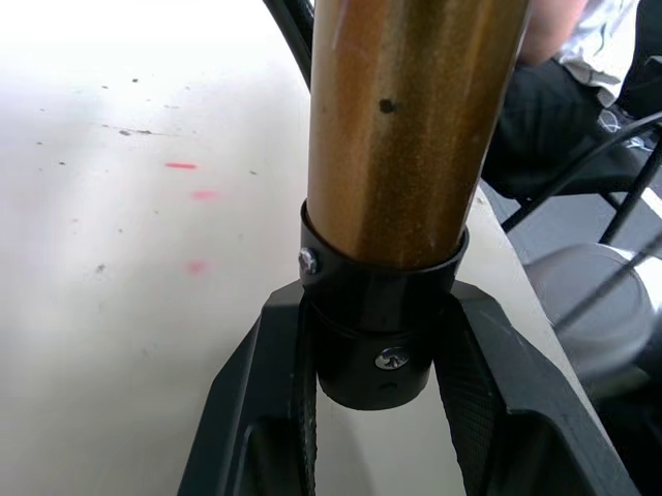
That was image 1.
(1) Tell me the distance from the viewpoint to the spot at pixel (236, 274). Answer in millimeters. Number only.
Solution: 128
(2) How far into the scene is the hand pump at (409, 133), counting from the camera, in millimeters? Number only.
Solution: 54
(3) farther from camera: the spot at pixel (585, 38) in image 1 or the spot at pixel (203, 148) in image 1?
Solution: spot at pixel (585, 38) in image 1
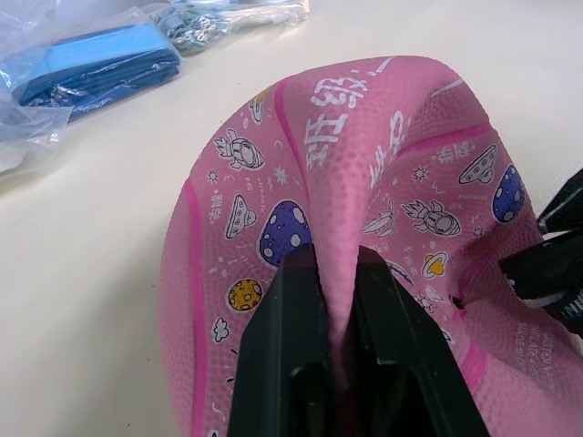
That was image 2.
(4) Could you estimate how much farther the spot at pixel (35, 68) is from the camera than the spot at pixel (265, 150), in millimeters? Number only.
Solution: 259
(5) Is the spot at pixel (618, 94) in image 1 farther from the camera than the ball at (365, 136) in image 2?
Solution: Yes.
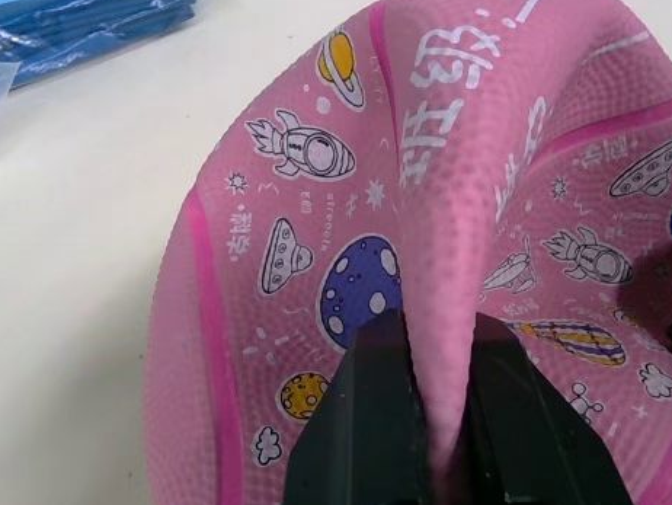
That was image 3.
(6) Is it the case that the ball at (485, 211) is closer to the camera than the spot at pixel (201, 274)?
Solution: Yes.
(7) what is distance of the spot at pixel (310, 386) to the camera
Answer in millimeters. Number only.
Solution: 112
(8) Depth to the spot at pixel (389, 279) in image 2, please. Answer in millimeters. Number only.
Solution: 69
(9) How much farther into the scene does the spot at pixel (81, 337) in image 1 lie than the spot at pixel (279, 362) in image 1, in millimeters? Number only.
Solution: 39
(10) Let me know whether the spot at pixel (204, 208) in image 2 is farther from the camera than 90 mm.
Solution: Yes.
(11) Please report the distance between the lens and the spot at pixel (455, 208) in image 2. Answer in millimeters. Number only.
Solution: 139
